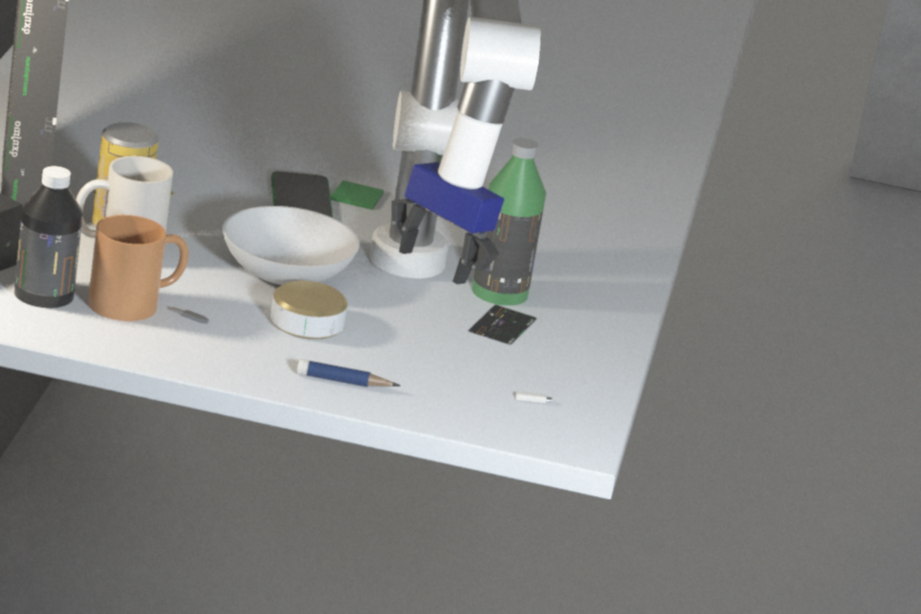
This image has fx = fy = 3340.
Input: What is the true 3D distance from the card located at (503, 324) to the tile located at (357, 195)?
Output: 34 cm
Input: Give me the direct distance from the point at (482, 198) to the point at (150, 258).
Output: 40 cm
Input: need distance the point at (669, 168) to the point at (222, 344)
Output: 86 cm
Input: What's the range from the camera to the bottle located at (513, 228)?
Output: 387 cm
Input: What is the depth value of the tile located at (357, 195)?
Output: 411 cm
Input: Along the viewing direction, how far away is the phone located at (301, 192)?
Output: 409 cm
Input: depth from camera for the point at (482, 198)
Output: 356 cm
